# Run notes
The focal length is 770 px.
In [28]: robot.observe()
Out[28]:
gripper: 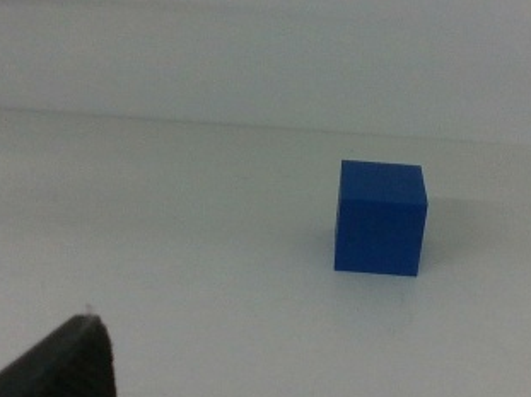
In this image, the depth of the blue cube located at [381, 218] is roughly 43.9 cm.
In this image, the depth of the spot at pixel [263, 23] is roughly 61.3 cm.
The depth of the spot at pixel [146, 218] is 51.0 cm.
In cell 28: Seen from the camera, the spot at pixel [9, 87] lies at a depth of 65.9 cm.
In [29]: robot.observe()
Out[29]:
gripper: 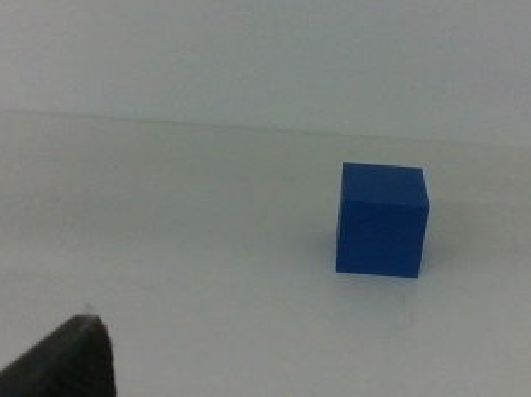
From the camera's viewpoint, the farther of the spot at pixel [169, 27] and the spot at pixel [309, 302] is the spot at pixel [169, 27].
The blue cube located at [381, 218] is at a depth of 43.9 cm.
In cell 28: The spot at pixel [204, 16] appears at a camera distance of 61.5 cm.
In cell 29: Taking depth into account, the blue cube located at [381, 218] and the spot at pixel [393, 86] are 22.2 cm apart.
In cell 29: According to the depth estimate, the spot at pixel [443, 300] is 45.2 cm from the camera.
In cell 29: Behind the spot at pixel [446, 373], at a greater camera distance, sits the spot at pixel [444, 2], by 19.7 cm.
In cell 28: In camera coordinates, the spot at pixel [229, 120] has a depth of 65.7 cm.
